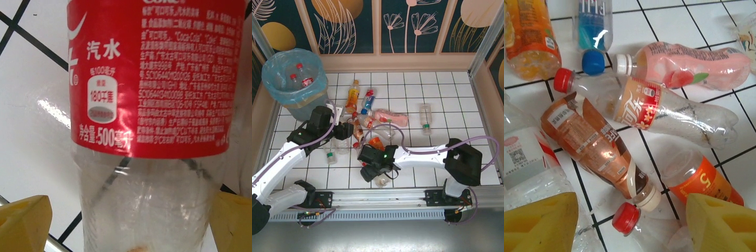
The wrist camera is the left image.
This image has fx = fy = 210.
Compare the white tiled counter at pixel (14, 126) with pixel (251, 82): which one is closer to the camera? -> pixel (251, 82)
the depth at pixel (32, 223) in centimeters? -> 7.6
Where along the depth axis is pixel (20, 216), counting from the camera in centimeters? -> 6.9
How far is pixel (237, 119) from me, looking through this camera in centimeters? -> 10.5
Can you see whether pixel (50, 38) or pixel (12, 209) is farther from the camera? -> pixel (50, 38)
